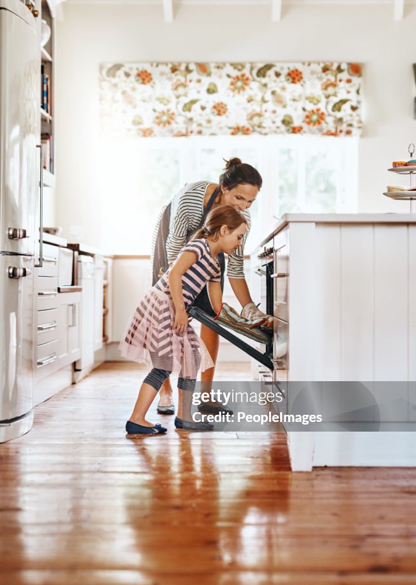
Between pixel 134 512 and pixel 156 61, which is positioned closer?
pixel 134 512

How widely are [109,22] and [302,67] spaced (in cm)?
159

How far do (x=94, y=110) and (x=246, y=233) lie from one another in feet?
9.69

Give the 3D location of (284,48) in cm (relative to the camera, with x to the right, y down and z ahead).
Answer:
(61, -195, 503)

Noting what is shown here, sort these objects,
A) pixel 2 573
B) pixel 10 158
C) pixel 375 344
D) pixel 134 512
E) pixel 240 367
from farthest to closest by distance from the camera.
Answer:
pixel 240 367 > pixel 10 158 > pixel 375 344 > pixel 134 512 > pixel 2 573

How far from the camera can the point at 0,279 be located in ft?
7.55

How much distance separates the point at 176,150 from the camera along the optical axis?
5.18 m

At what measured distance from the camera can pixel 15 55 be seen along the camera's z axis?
2365 millimetres

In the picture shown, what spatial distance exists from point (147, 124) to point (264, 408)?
2879mm

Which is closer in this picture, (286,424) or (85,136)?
(286,424)

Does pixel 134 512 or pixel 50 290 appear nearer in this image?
pixel 134 512

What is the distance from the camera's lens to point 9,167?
91.5 inches

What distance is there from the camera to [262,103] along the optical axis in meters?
4.97

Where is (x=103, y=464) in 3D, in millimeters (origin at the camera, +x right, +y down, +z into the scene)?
(-329, 545, 1989)

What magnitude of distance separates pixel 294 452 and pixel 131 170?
3687mm

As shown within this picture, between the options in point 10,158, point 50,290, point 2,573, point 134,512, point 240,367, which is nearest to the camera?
point 2,573

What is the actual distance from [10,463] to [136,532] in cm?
76

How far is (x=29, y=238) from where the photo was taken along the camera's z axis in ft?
8.26

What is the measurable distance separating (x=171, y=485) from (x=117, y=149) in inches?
152

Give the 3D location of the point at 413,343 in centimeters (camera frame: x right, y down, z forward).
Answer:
(65, 16, 198)

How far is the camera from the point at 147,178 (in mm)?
5189

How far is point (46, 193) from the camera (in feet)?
15.6

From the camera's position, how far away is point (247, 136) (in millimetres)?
5078
